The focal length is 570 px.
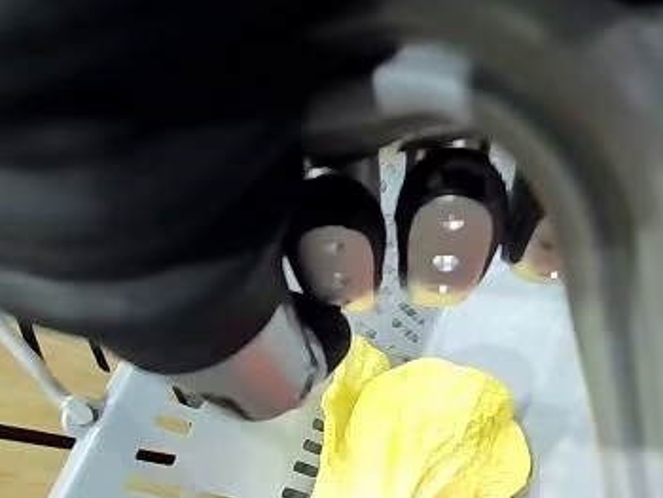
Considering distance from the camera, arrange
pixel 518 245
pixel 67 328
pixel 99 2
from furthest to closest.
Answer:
1. pixel 518 245
2. pixel 67 328
3. pixel 99 2

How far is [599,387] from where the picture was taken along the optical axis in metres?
0.062

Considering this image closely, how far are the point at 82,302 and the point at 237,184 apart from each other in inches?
0.89

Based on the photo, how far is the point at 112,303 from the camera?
6.7 centimetres

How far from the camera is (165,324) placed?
72mm

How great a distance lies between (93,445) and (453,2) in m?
0.242

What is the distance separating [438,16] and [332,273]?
0.180 feet

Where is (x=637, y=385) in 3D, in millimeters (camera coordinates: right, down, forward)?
(33, 14, 59)

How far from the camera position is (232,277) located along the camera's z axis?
0.072 meters

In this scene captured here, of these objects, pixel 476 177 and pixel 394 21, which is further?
pixel 476 177

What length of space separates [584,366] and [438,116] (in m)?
0.032

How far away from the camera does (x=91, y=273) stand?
0.063 meters

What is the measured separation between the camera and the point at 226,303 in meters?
0.075

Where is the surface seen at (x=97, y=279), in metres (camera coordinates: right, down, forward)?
(-0.026, 0.004, 0.064)

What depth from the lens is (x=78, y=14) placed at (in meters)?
0.047

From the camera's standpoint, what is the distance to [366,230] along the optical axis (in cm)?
9.8

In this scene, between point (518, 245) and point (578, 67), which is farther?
point (518, 245)

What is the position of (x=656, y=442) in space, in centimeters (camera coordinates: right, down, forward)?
(3.6, 2.1, 6.0)

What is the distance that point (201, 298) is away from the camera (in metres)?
0.071

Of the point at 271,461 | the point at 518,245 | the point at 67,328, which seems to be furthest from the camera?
the point at 271,461

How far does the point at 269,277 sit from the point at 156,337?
0.017m

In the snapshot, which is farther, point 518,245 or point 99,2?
point 518,245

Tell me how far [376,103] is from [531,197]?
0.147 feet
